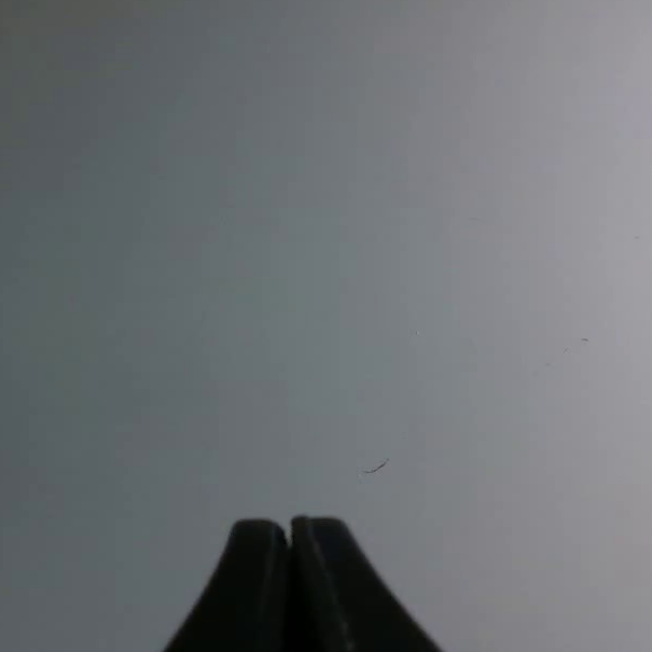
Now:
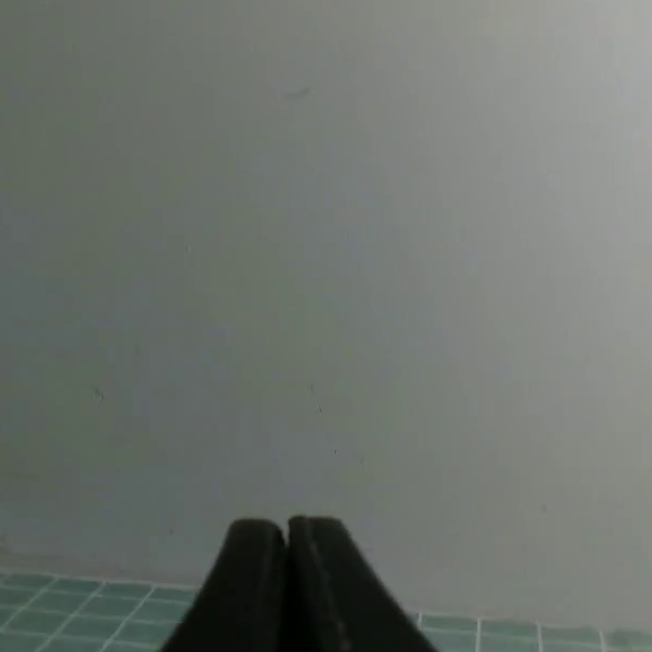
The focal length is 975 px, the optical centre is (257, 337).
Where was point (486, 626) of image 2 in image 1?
out of view
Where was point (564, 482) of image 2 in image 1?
out of view
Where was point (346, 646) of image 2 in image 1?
on the gripper
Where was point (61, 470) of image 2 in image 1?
out of view
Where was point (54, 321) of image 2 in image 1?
out of view
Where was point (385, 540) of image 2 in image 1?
out of view
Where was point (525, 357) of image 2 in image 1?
out of view
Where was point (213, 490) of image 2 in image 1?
out of view
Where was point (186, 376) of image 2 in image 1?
out of view
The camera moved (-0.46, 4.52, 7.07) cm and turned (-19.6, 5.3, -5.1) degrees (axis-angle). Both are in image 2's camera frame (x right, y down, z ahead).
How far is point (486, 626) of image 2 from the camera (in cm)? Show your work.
Match in image 1: out of view, so can't triangulate
Depth by eye: about 80.6 cm
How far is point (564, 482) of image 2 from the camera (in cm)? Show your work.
Match in image 1: out of view, so can't triangulate
Depth by eye: about 78.3 cm
